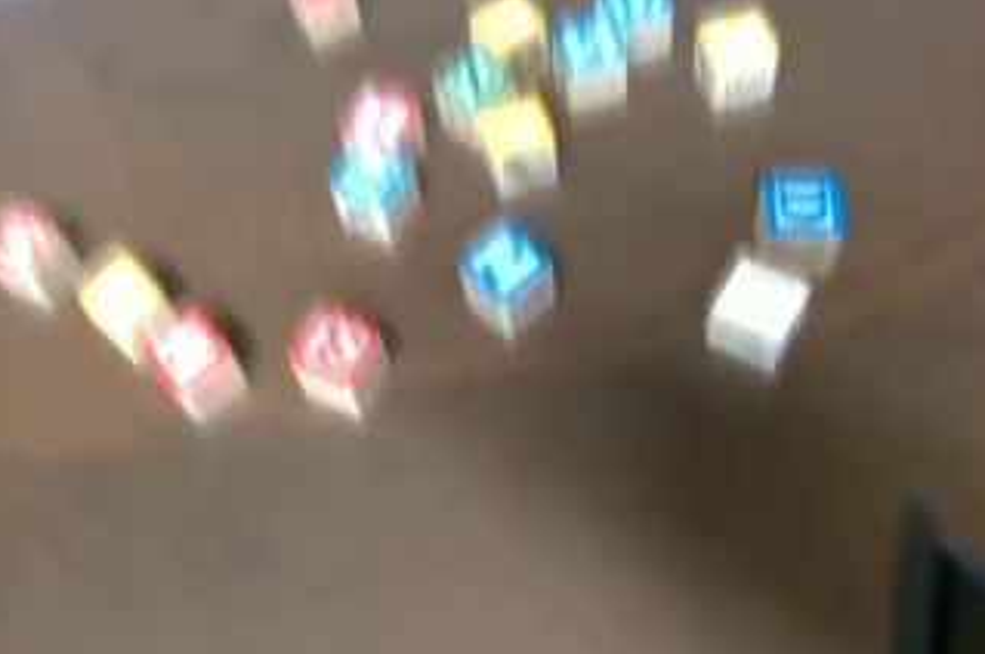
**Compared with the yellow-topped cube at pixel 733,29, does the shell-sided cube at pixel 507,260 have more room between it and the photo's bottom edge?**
no

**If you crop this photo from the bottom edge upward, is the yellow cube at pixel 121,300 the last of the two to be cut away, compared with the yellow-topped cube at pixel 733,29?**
no

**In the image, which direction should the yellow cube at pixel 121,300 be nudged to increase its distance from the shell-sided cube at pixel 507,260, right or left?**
left

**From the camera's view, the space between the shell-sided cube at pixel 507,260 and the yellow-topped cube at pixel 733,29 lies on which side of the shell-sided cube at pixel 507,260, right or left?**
right

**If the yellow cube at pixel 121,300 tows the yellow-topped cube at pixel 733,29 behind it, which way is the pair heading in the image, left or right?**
left

